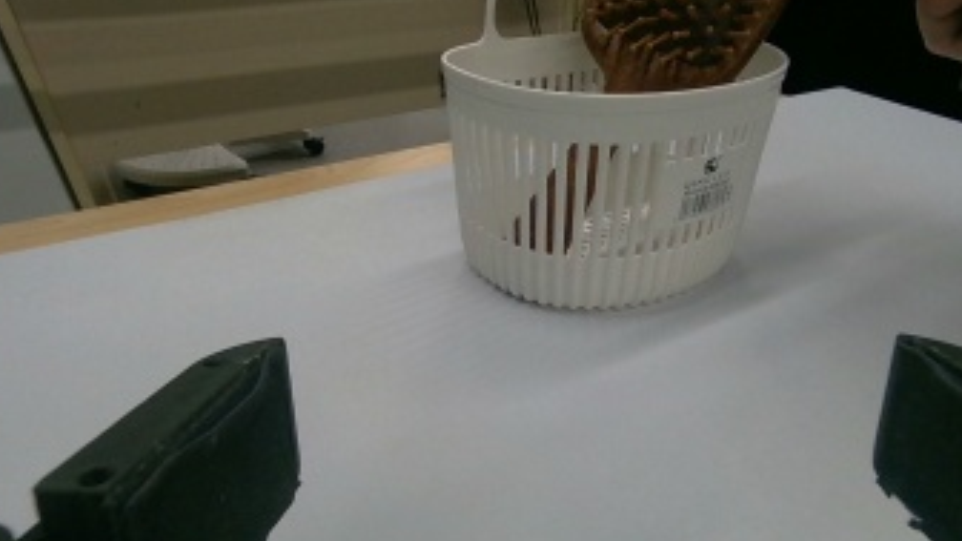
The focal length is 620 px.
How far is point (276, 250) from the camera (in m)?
0.337
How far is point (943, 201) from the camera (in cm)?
39.5
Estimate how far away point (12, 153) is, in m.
1.107
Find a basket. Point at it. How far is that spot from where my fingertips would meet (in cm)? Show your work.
Where the fingertips would meet: pixel (571, 365), depth ~ 11.4 cm
Basket: pixel (605, 178), depth ~ 24.8 cm
Forward = object depth - fingertip depth = 24.8 - 11.4 = 13.4 cm
Right of the fingertips ~ 2.5 cm
Down from the fingertips ~ -6.5 cm
Straight-line distance = sqrt(forward**2 + right**2 + down**2) = sqrt(13.4**2 + 2.5**2 + (-6.5)**2) = 15.1 cm
